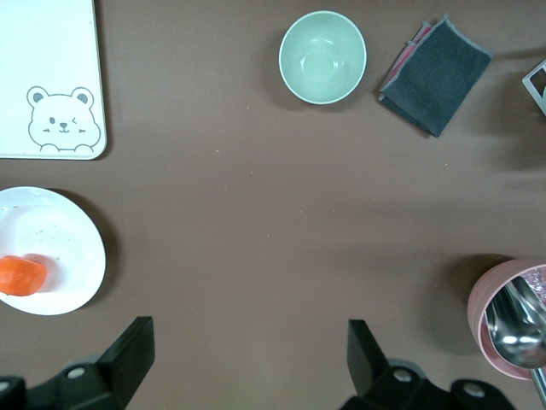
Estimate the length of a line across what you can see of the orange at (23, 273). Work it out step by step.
Real size ≈ 6.1 cm
Opposite edges: (23, 258), (23, 295)
Size in pixels = 295 - 258 = 37 px
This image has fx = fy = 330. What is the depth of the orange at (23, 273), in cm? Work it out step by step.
Depth = focal length * real size / size in pixels = 330 * 6.1 / 37 = 54.4 cm
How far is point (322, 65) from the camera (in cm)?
49.5
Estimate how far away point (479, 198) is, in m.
0.55
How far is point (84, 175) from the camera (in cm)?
54.4
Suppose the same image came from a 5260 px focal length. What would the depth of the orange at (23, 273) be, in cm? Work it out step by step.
Depth = focal length * real size / size in pixels = 5260 * 6.1 / 37 = 867.2 cm
